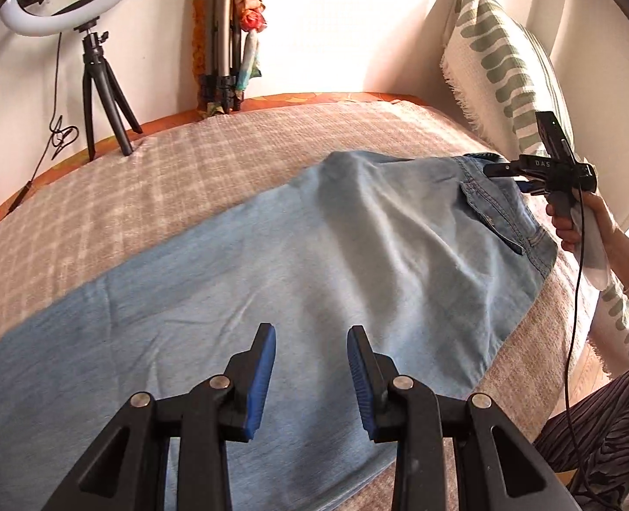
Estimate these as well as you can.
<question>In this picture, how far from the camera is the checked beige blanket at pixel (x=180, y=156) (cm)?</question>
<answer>30.5 cm.</answer>
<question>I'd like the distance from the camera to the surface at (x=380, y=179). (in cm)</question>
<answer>27.6 cm.</answer>
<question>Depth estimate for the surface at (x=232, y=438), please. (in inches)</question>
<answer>2.4 in.</answer>
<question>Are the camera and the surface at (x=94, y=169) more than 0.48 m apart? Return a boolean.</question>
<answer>False</answer>
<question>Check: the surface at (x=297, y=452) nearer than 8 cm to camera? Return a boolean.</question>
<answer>False</answer>
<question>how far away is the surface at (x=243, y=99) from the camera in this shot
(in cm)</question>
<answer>41.0 cm.</answer>
